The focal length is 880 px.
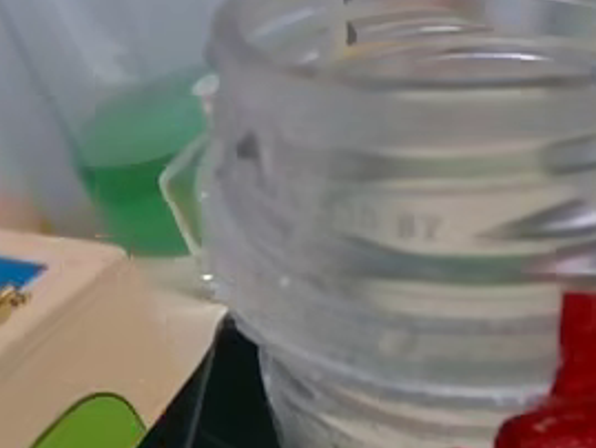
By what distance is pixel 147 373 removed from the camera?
29.6 centimetres

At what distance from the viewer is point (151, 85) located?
1.597ft

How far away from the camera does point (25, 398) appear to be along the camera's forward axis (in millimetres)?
268

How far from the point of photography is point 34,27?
1.465 feet

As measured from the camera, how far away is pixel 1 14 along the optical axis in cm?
44.3

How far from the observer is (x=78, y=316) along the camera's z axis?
27.8 centimetres
